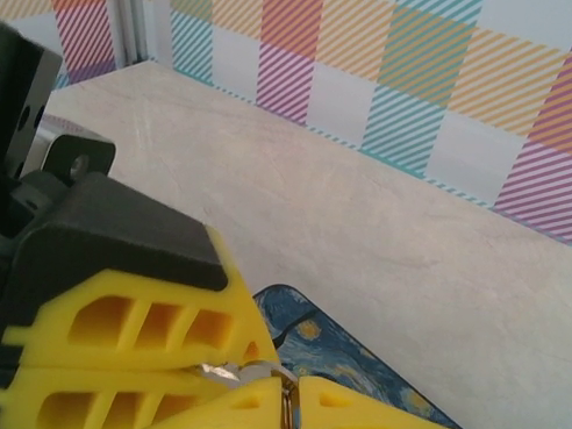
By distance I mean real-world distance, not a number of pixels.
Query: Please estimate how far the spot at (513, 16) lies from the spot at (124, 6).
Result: roughly 0.556m
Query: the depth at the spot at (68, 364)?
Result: roughly 0.078m
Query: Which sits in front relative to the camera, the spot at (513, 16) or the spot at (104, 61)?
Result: the spot at (513, 16)
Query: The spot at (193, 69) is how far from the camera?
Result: roughly 0.712m
